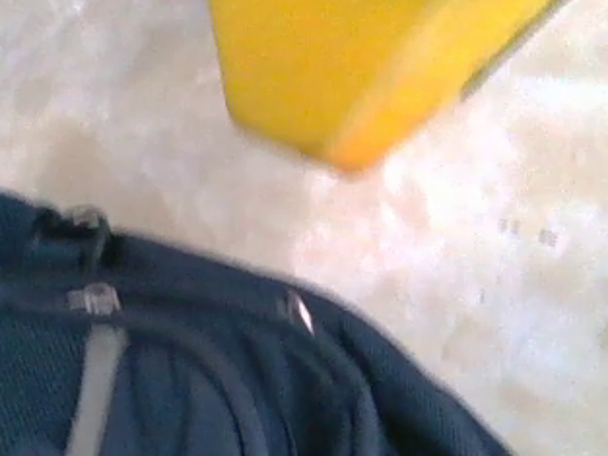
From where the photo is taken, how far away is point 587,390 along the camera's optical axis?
263 millimetres

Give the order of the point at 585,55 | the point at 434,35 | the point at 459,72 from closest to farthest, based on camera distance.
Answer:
1. the point at 434,35
2. the point at 459,72
3. the point at 585,55

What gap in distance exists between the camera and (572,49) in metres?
0.355

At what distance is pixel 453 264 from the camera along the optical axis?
0.302m

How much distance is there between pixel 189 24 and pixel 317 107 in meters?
0.340

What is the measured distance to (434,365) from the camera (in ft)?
0.912

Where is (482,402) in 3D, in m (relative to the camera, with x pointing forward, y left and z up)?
(0.267, -0.059, -0.059)

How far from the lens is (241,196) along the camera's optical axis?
1.123 feet

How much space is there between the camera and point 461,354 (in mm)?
279

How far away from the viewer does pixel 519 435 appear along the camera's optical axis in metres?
0.258

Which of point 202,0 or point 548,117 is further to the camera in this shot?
point 202,0

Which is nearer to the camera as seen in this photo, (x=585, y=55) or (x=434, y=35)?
(x=434, y=35)

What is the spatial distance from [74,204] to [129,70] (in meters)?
0.090

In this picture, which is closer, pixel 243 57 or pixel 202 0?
pixel 243 57

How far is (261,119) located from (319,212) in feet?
0.722

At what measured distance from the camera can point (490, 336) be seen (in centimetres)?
28.1

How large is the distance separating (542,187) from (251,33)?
0.237m

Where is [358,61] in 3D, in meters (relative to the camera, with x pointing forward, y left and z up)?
(0.096, -0.006, 0.020)

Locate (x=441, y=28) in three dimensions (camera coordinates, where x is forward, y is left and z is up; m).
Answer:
(0.098, -0.016, 0.024)

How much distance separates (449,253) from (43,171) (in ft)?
0.670

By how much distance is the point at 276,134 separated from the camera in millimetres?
110

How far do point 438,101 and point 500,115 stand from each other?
19.0cm

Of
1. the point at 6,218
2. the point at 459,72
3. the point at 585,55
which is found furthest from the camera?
the point at 585,55
